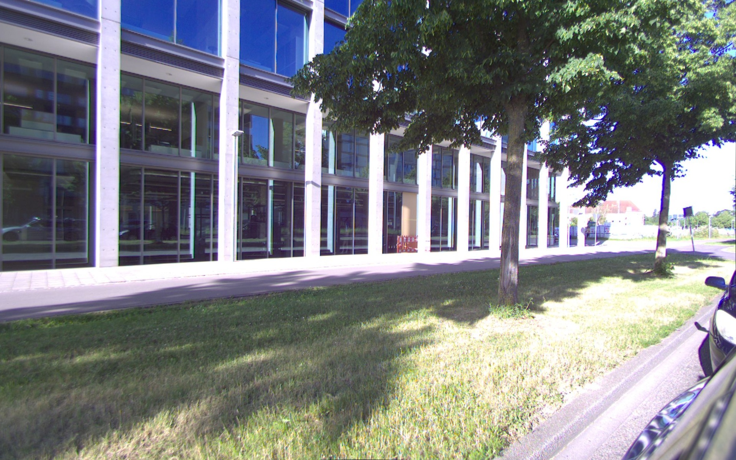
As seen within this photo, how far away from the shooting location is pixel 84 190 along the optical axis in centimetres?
1285

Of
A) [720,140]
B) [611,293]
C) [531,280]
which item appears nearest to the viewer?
[611,293]

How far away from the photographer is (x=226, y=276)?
1032cm

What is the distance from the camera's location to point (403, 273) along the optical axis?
39.4ft

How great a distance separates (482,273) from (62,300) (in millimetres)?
10455

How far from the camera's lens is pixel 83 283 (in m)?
8.78

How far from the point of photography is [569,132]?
552 inches

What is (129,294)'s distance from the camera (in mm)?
7782

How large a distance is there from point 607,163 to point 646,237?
44.0m

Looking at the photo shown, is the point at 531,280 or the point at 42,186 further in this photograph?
the point at 42,186

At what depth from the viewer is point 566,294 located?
8236 mm

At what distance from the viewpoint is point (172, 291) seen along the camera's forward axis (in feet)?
27.0

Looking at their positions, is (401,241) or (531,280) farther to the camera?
(401,241)

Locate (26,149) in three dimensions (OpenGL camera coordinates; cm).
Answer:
(-1040, 226, -1175)

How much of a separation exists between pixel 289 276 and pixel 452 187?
1774cm

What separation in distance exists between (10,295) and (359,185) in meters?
15.2

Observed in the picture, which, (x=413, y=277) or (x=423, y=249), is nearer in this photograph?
(x=413, y=277)

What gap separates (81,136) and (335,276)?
32.2ft

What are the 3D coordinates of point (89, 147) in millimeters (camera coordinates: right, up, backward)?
(-9170, 2519, -12730)

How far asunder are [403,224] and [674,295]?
15573 mm

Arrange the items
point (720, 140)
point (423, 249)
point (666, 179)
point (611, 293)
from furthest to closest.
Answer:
point (423, 249), point (720, 140), point (666, 179), point (611, 293)

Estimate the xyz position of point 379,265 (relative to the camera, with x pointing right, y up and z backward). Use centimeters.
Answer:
(61, -138, -1388)

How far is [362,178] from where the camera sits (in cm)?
2045
